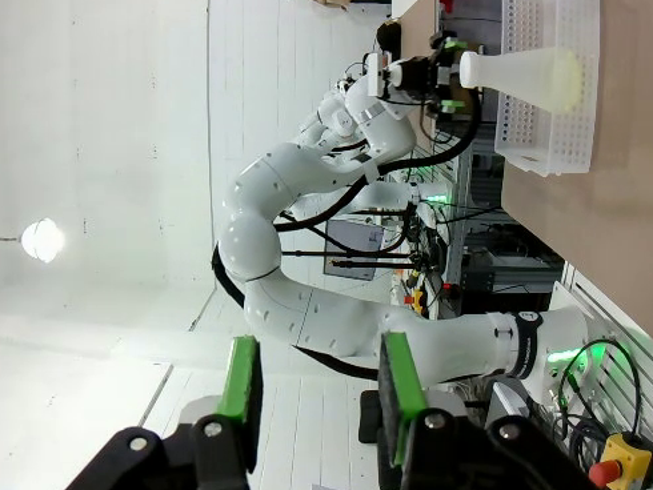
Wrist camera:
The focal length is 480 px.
Any idea how far point [336, 416] is from point [123, 147] in meters? Number only.
3.01
From where this photo was taken, how far away is point [360, 437] in meters? Number only.
2.93
What's the distance from my viewpoint to point [59, 394] in meters? Number only.
2.89
Okay, point [420, 63] versus point [123, 147]: which one's closer to the camera?
point [420, 63]
Tell me if point [32, 113] is nearer to the camera than 9 m. Reply YES or NO.
YES
Tell me the distance from the viewpoint to point [336, 416]. Answer in meters. Number only.
3.16
Now find how far point [420, 63] is from point [223, 37]. Answer in meters. Number only.
3.64
